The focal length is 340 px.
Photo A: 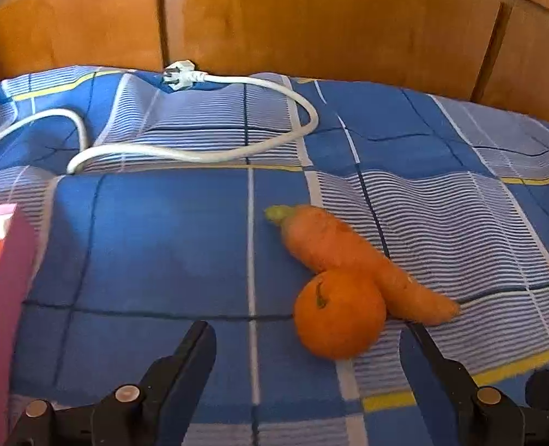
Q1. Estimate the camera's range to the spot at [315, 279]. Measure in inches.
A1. 5.3

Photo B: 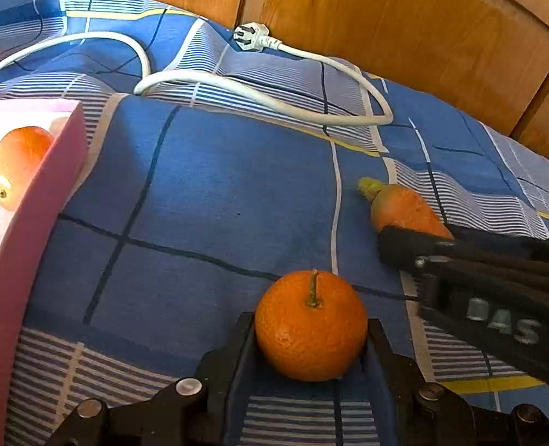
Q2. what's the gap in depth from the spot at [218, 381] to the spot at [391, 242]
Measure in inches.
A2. 2.5

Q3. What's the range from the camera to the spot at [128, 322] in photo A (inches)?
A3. 5.7

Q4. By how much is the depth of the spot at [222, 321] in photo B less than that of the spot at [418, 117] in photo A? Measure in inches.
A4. 6.7

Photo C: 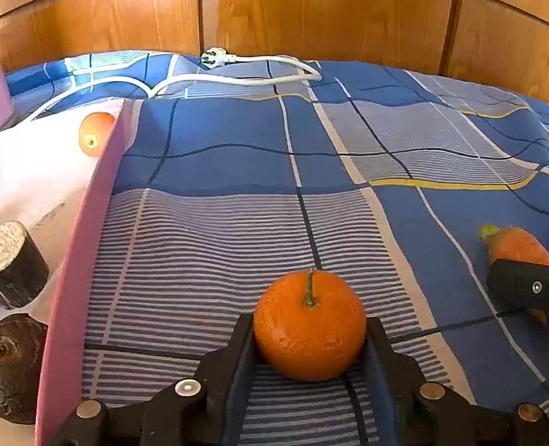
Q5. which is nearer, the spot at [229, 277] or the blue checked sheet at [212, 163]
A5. spot at [229, 277]

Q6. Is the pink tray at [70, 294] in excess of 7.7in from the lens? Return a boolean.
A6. false

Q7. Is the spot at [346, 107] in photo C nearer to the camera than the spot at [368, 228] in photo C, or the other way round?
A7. spot at [368, 228] in photo C

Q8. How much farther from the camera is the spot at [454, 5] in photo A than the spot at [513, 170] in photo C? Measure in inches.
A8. 1.7

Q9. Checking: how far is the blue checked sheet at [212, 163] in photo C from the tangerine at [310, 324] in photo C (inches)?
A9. 6.2

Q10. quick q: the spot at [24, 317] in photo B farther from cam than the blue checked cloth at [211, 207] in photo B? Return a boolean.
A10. false

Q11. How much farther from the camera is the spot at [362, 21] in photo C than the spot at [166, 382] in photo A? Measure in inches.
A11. 13.6

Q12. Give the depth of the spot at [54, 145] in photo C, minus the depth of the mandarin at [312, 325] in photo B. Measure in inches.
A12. 5.6

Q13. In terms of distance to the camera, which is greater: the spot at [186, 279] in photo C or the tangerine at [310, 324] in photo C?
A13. spot at [186, 279] in photo C

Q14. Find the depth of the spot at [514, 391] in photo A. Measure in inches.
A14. 4.6

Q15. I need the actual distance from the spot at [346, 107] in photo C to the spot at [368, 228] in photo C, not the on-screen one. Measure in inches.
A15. 7.1

